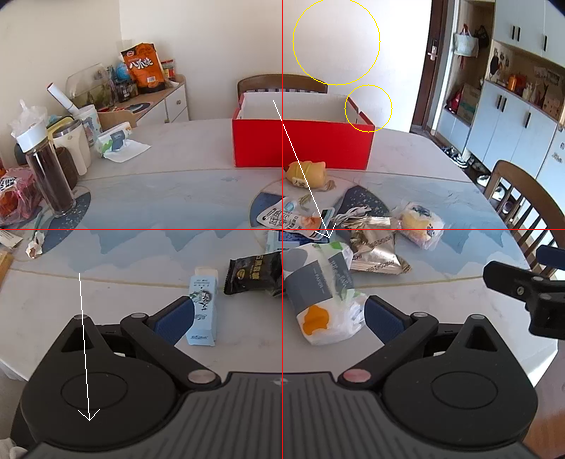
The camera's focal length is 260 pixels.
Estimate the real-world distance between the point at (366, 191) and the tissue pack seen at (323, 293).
30.2 centimetres
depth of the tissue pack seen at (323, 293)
26.0 centimetres
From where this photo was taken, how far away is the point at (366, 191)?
49.7 centimetres
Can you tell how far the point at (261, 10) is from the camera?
93.7 centimetres
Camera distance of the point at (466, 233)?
42.1 centimetres
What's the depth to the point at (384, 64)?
114.2 centimetres
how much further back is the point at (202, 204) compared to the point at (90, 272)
12.8 centimetres
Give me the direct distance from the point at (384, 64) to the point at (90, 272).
153.4 centimetres
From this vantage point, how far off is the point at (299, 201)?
46.4 centimetres
